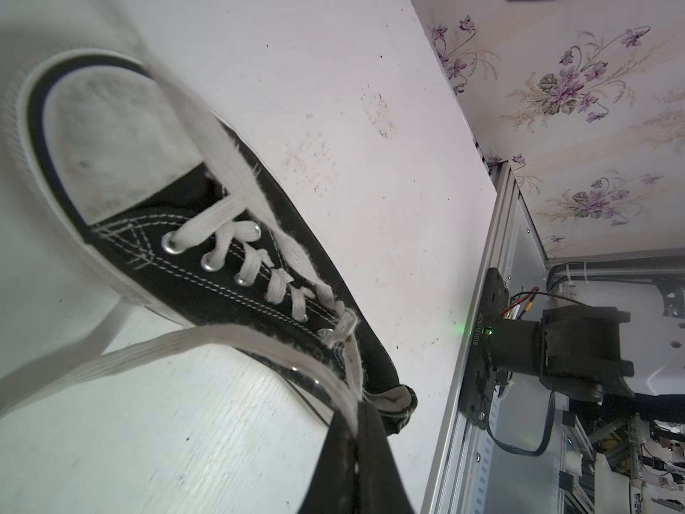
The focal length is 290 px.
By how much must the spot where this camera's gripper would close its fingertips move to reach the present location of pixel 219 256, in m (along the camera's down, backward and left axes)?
(-0.049, -0.033, 0.059)

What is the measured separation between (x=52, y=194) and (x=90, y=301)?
0.048 metres

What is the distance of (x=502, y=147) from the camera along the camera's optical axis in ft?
1.672

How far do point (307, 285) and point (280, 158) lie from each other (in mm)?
90

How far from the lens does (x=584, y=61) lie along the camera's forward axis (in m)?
0.377

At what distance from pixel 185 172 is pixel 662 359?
406 mm

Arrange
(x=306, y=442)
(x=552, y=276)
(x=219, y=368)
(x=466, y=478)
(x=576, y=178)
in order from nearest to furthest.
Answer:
(x=219, y=368) → (x=306, y=442) → (x=466, y=478) → (x=576, y=178) → (x=552, y=276)

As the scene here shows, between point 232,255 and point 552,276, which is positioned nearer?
point 232,255

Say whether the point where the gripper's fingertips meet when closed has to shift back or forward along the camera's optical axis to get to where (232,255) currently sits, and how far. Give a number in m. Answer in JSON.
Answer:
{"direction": "forward", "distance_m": 0.038}

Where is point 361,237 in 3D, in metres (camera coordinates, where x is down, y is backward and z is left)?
(-0.016, -0.247, -0.017)

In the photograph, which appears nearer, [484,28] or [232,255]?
[232,255]

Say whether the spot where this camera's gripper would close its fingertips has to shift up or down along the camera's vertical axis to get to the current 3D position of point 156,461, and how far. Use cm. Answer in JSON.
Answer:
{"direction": "down", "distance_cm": 4.2}

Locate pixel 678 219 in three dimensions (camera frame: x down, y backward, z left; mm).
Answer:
(-60, -466, -589)

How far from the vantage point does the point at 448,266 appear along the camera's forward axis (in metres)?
0.346

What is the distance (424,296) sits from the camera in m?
0.306

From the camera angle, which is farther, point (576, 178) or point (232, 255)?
point (576, 178)

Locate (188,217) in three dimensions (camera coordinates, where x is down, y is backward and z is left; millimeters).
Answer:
(-15, -123, 63)

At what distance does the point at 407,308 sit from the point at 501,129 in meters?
0.395

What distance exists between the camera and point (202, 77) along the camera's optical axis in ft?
0.553

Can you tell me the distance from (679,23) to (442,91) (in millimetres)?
281

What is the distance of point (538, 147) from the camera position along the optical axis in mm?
482

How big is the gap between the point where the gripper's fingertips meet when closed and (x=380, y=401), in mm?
101

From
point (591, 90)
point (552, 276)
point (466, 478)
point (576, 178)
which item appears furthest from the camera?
point (552, 276)

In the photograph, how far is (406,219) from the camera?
0.293 metres

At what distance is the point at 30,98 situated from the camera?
0.327 feet

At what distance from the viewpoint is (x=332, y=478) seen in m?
0.064

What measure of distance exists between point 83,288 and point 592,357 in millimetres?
410
